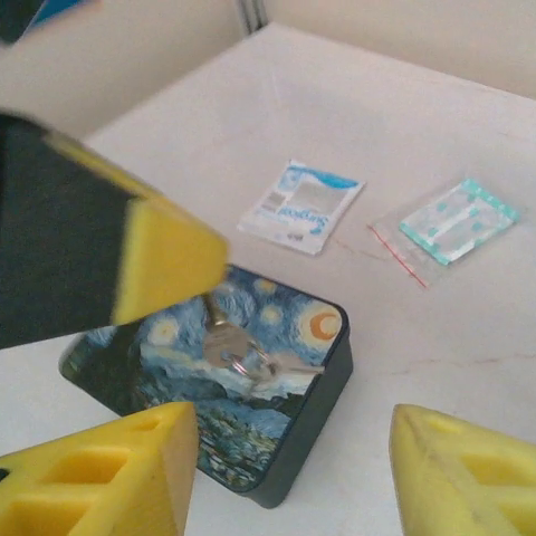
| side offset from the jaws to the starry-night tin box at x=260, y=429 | 1.9 centimeters left |
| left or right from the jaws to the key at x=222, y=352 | left |
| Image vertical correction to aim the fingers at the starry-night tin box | down |
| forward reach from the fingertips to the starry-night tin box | 11.4 centimeters |
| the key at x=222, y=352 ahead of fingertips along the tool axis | 16.0 centimeters |
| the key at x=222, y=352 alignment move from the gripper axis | 4.6 centimeters left / 10.4 centimeters down |
